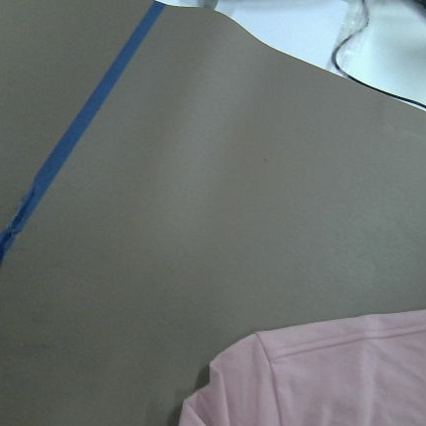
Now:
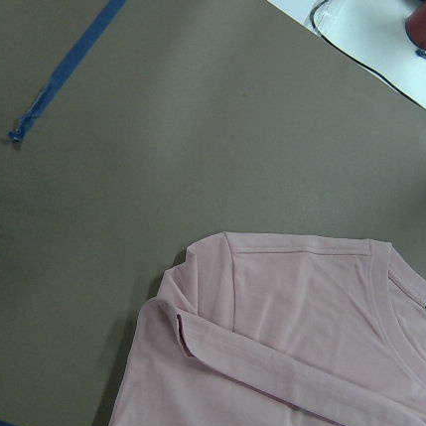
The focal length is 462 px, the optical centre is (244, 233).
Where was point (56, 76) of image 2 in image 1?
[39, 181]
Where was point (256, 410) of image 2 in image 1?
out of view
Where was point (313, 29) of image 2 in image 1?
[337, 71]
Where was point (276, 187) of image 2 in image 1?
[315, 262]
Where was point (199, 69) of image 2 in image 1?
[204, 140]
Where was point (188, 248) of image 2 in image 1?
[211, 364]
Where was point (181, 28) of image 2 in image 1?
[179, 100]
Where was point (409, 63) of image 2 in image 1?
out of view
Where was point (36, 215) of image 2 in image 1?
[19, 353]
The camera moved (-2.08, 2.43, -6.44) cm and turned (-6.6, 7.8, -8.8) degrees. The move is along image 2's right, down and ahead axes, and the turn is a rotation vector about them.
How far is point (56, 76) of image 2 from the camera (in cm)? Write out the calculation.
Match in image 1: (39, 181)
Lens distortion: small
Corrected for the turn = (39, 181) rotated by (6.6, -7.8, 8.8) degrees = (-32, 81)
Shift in x = -32 − 56 = -88 px
Pixels from centre = -32 − 244 = -276 px
Depth = (focal length × move right − pixels from centre × move ahead) / shift = (462 × (-2.08) − (-276) × (-6.44)) / (-88) = (-960.96 − 1777.44) / (-88) = -2738.4 / (-88) = 31.1 cm
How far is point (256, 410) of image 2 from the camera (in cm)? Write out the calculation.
Match in image 1: out of view, so can't triangulate
Depth by eye ≈ 29.7 cm
